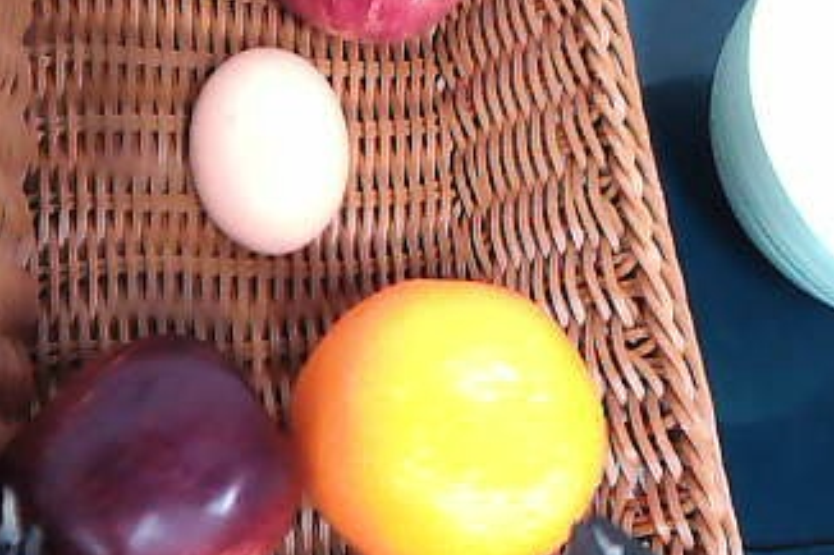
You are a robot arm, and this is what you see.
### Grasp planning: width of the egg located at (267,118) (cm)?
Looks like 4.3 cm.

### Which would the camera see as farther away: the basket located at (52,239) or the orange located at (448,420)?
Farther: the basket

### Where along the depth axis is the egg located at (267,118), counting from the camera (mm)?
306 mm.

